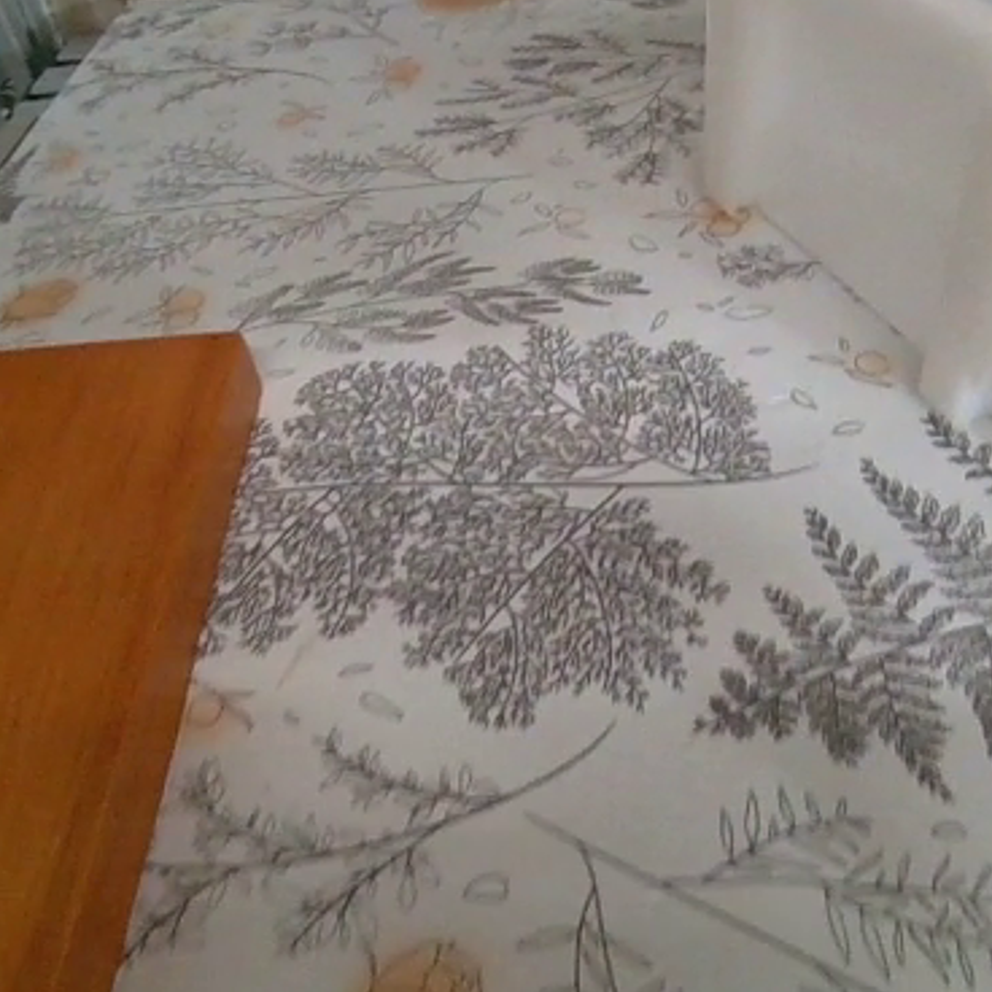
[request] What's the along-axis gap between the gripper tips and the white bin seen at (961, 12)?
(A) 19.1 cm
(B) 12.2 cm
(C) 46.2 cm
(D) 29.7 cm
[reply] (B)
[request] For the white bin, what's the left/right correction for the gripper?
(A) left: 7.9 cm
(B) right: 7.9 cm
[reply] (B)
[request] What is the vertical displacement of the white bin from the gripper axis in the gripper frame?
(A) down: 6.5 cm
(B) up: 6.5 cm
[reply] (B)
